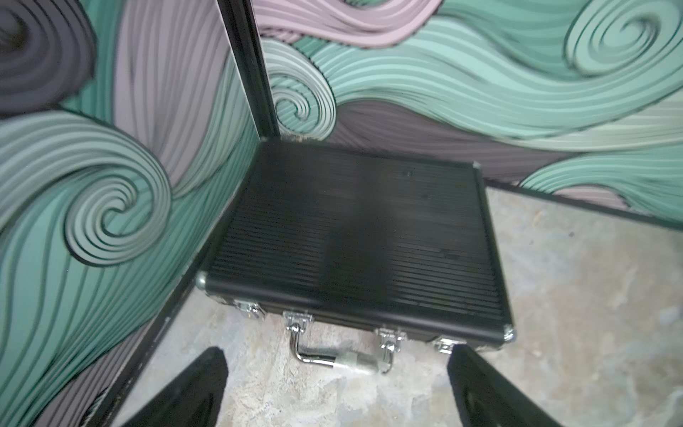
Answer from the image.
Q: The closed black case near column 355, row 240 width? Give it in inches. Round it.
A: 8 inches.
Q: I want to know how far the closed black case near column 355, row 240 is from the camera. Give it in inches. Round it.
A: 10 inches.
